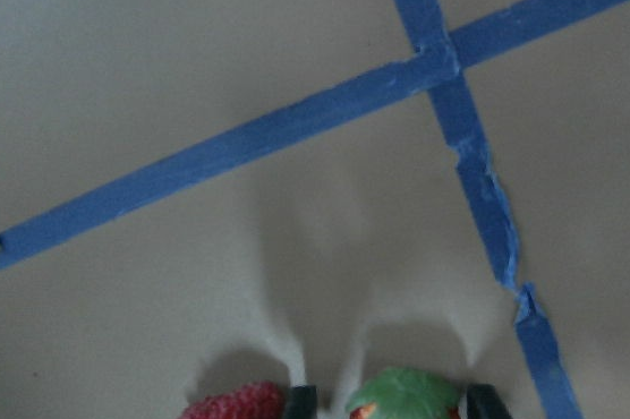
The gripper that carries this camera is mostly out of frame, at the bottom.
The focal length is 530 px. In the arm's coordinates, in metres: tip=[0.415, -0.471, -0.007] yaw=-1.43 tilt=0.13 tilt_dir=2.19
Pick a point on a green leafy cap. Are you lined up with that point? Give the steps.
Green leafy cap: pixel (414, 400)
Going straight down, the gripper lands at: (391, 416)
Error right in the picture ≈ 0.007 m
Error up in the picture ≈ 0.016 m
Picture right, in the arm's axes = (cos(yaw), sin(yaw)) = (cos(-1.43), sin(-1.43)) = (0.140, -0.990)
Picture up, in the arm's axes = (-sin(yaw), cos(yaw)) = (0.990, 0.140)
Move = error right · picture right + error up · picture up = 0.007 · (0.140, -0.990) + 0.016 · (0.990, 0.140) = (0.017, -0.005) m
Goal = tip + move = (0.415, -0.471) + (0.017, -0.005) = (0.432, -0.476) m
Distance to move = √(0.017² + (-0.005)²) = 0.018 m
Lined up (within 0.02 m)? 0.018 < 0.02, so yes
